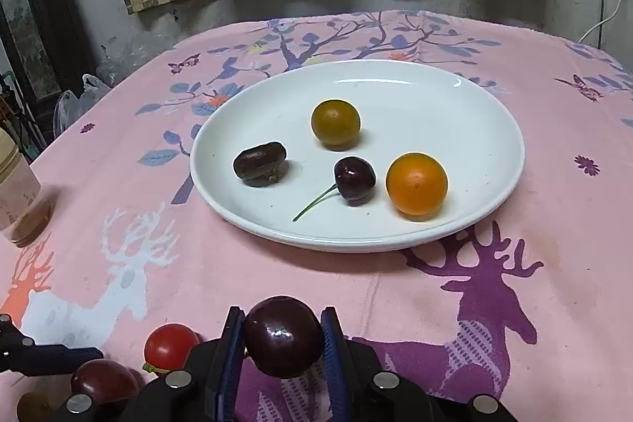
- gripper opening for the dark purple fruit located at (282, 332) (inches): 1.0
- larger camera distance the dark purple fruit located at (282, 332) or the red tomato located at (171, 342): red tomato
- camera range to the white plate located at (412, 107) (inches): 10.8
- measured distance the dark purple fruit located at (282, 332) to the white plate located at (412, 107) (inches): 10.0
